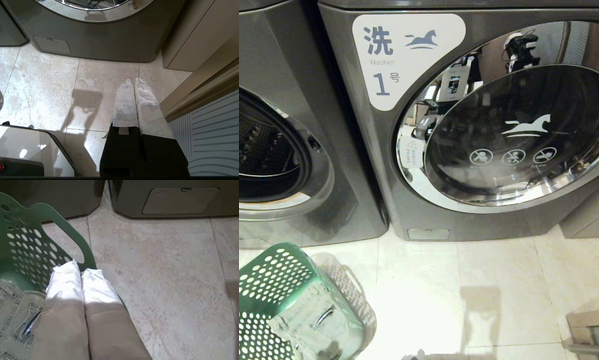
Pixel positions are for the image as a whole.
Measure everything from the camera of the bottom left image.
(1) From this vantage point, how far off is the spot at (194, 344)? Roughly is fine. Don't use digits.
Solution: eight hundred thirty-five millimetres
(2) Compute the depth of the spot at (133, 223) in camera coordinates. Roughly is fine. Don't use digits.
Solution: nine hundred thirty-two millimetres
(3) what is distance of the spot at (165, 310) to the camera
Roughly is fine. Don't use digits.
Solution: eight hundred fifty-six millimetres
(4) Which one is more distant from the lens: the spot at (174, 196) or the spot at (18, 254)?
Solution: the spot at (174, 196)
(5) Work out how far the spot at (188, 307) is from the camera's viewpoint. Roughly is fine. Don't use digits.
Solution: eight hundred seventy millimetres
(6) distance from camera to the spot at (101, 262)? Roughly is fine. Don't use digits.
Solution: eight hundred seventy-seven millimetres
